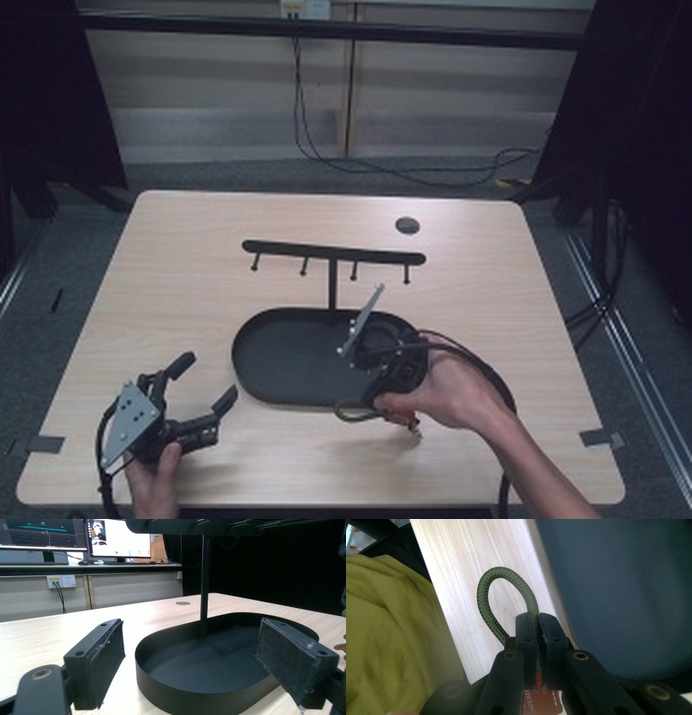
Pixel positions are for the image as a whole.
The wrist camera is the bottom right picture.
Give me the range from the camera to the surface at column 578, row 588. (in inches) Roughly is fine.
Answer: 7in or so.
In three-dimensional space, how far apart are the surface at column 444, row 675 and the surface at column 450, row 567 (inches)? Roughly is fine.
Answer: approx 6in
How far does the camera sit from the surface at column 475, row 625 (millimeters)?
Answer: I'd say 203mm.
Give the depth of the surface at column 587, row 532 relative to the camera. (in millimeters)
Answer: Maybe 183mm.
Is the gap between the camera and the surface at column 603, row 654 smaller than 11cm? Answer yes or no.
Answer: No
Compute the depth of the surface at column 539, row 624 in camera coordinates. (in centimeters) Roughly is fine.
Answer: It's 10cm away.
